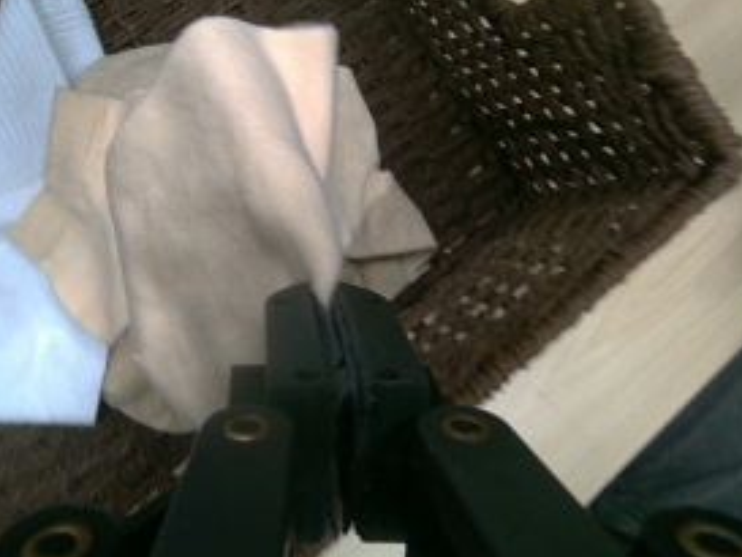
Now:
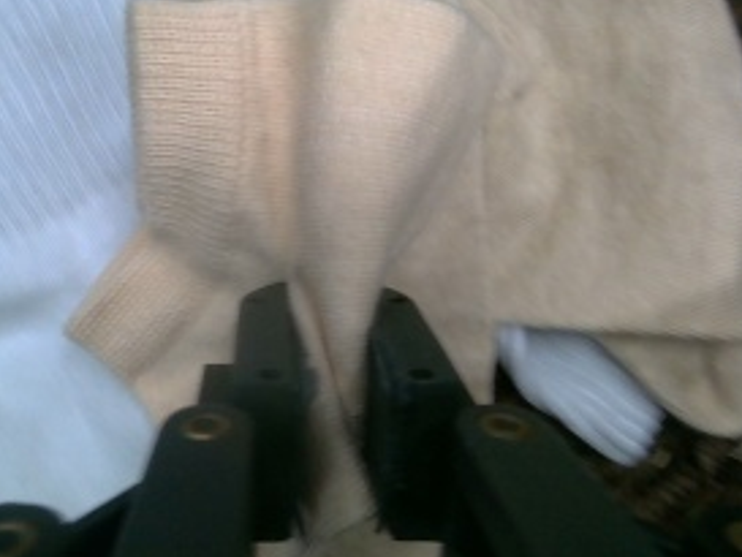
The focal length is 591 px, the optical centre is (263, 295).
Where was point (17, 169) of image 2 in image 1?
[8, 161]
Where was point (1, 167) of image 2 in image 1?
[0, 160]
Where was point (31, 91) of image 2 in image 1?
[16, 124]
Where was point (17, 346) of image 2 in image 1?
[4, 249]
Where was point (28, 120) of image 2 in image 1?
[15, 138]
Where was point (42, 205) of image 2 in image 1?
[20, 179]
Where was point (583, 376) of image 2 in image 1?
hidden
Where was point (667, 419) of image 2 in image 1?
hidden
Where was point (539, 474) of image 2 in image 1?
on the gripper
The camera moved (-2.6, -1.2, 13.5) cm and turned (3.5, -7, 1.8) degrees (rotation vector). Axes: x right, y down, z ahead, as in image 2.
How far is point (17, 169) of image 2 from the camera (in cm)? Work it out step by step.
Match in image 1: (8, 161)
Lens distortion: small
Corrected for the turn = (8, 161) rotated by (-3.5, 7, -1.8) degrees = (89, 210)
Parallax in x = 89 - 17 = 72 px
Pixels from centre = 89 - 263 = -174 px
Depth = (focal length * move right - pixels from centre * move ahead) / parallax = (591 * (-2.6) - (-174) * 13.5) / 72 = (-1536.6 - (-2349)) / 72 = 812.4 / 72 = 11.3 cm
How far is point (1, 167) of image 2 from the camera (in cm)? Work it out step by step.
Match in image 1: (0, 160)
Lens distortion: small
Corrected for the turn = (0, 160) rotated by (-3.5, 7, -1.8) degrees = (82, 209)
Parallax in x = 82 - 1 = 81 px
Pixels from centre = 82 - 263 = -181 px
Depth = (focal length * move right - pixels from centre * move ahead) / parallax = (591 * (-2.6) - (-181) * 13.5) / 81 = (-1536.6 - (-2443.5)) / 81 = 906.9 / 81 = 11.2 cm
